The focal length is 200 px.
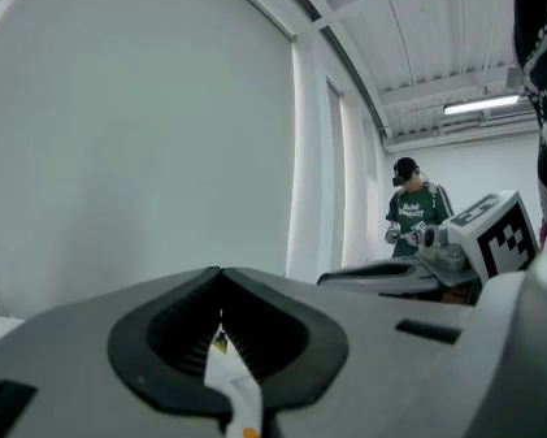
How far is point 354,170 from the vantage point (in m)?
1.932

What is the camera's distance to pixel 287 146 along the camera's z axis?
1.167 m

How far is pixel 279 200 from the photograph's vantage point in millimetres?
1123

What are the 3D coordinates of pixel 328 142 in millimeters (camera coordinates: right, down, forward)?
(370, -481, 1228)

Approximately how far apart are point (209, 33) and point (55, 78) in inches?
28.54

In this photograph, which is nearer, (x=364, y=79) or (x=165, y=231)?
(x=165, y=231)

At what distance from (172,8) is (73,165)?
79.4cm

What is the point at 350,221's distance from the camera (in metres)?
1.965

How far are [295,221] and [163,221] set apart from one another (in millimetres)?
784

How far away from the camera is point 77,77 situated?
0.282 metres

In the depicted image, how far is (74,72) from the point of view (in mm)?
270

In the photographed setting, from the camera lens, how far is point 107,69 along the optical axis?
346 mm

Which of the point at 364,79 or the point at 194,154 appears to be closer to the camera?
the point at 194,154

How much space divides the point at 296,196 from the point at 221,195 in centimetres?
55.0

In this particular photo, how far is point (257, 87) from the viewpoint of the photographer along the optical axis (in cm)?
92.3

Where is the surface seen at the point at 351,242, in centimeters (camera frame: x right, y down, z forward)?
(75.4, 23.7, 195.8)

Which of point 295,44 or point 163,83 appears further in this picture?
point 295,44
